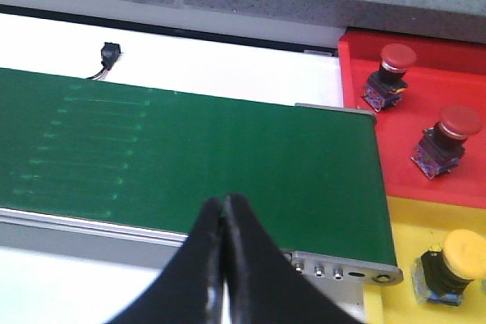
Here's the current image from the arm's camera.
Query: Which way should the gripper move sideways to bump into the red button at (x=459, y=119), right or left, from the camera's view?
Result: Right.
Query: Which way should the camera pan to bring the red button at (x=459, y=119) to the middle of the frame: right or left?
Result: Right.
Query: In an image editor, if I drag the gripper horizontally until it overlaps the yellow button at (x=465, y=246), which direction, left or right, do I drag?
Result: Right.
